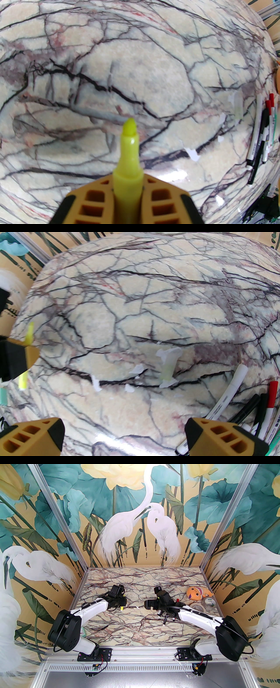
Operator: Looking at the image, is the white cap located at column 241, row 371 situated on the gripper's left or right?
Robot: right
Operator: What's the depth of the white cap located at column 241, row 371 in this frame?
Robot: around 14 cm
